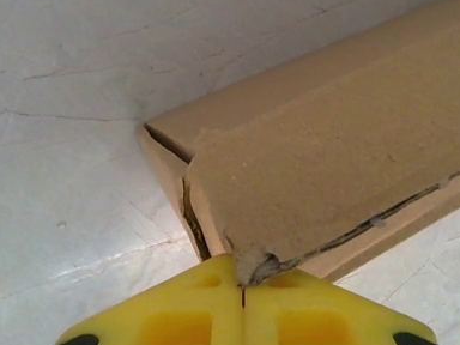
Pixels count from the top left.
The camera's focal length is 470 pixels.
Is the cardboard near column 322, row 158 sitting left or right of the fingertips? -> right
